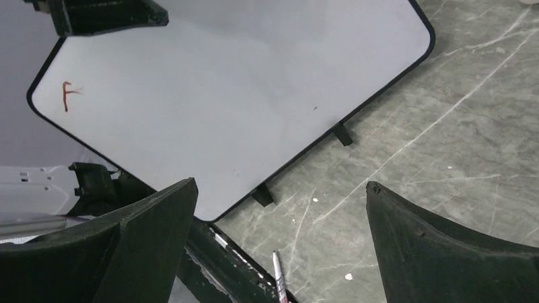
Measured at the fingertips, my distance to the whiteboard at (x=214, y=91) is two hundred sixty-two millimetres.
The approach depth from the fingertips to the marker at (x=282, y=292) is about twenty-nine millimetres.
